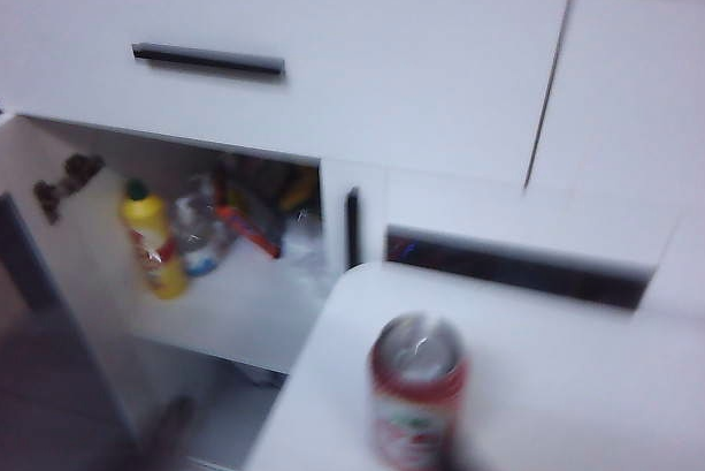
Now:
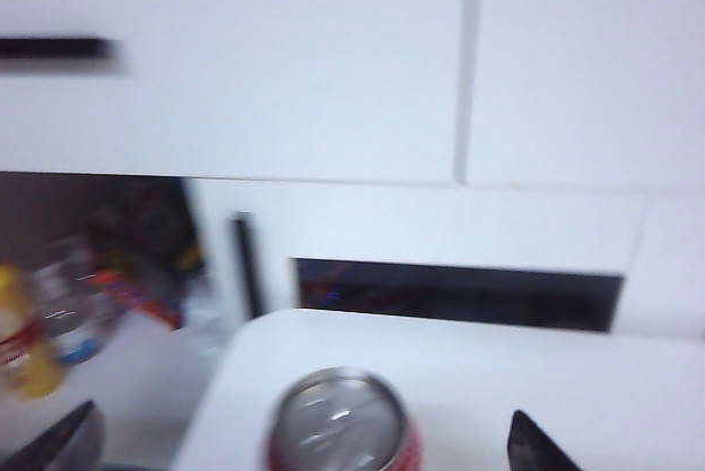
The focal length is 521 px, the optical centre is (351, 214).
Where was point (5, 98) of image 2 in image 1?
[190, 85]
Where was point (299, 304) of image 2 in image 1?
[387, 257]
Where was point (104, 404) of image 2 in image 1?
[219, 311]
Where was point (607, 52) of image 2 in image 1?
[659, 96]
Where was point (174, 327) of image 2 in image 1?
[274, 256]
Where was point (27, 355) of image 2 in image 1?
[163, 266]
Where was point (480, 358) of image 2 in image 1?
[526, 317]
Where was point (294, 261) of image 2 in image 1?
[388, 225]
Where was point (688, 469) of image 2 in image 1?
[675, 420]
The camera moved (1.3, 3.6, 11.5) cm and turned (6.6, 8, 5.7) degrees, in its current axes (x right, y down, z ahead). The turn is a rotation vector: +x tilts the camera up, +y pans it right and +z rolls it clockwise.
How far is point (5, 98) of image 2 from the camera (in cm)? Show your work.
Same point in image 1: (190, 85)
Lens distortion: small
Without the rotation = (190, 85) rotated by (-6.6, -8, -5.7) degrees = (101, 163)
Disparity in x = 101 − 5 = 96 px
Pixels from centre = 101 − 351 = -250 px
Depth = (focal length × move right − pixels from centre × move ahead) ÷ disparity = (521 × 1.3 − (-250) × 11.5) ÷ 96 = (677.3 − (-2875)) ÷ 96 = 3552.3 ÷ 96 = 37.0 cm
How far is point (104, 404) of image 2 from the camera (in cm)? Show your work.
Same point in image 1: (219, 311)
Lens distortion: small
Without the rotation = (219, 311) rotated by (-6.6, -8, -5.7) degrees = (147, 399)
Disparity in x = 147 − 104 = 43 px
Pixels from centre = 147 − 351 = -204 px
Depth = (focal length × move right − pixels from centre × move ahead) ÷ disparity = (521 × 1.3 − (-204) × 11.5) ÷ 43 = (677.3 − (-2346)) ÷ 43 = 3023.3 ÷ 43 = 70.3 cm
